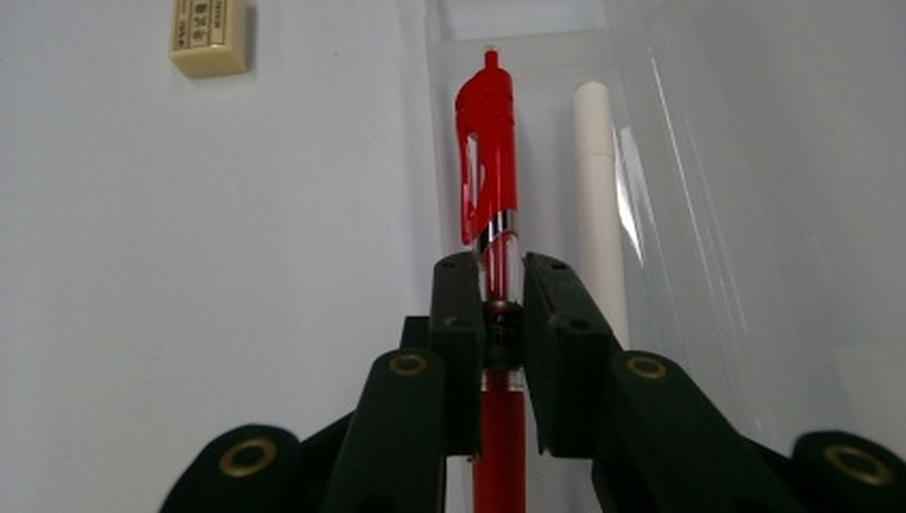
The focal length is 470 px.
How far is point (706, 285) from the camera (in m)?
0.14
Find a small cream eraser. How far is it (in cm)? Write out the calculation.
Location: (197, 39)
Opposite edges: (172, 39), (244, 39)
Size in the image = 244 - 172 = 72 px
True size: about 2.4 cm
Depth = focal length * true size / size in the image = 470 * 2.4 / 72 = 15.7 cm
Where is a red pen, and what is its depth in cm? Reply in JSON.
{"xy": [486, 127], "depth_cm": 9.9}
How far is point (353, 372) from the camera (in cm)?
13.9
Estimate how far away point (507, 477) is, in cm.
8.6
